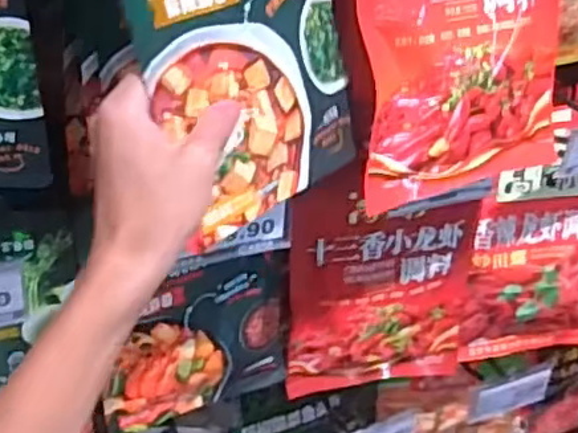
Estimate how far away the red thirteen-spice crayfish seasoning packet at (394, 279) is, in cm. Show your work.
Opposite edges: (354, 161), (353, 386)
Actual size ≈ 20.4 cm
Apparent size = √((354 - 353)² + (386 - 161)²) = 225 px
Focal length ≈ 760 px
Distance = focal length · actual size / apparent size = 760 · 20.4 / 225 = 68.9 cm
